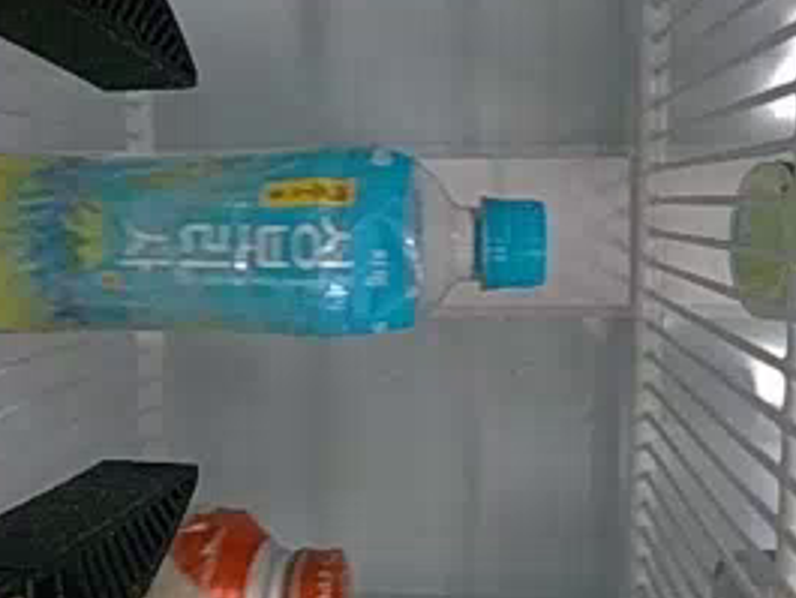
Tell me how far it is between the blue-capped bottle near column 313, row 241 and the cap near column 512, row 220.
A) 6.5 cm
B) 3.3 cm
A) 6.5 cm
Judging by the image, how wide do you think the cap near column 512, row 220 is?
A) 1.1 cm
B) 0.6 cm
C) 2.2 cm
C) 2.2 cm
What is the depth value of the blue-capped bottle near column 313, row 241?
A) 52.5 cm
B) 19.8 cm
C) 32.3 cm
B) 19.8 cm
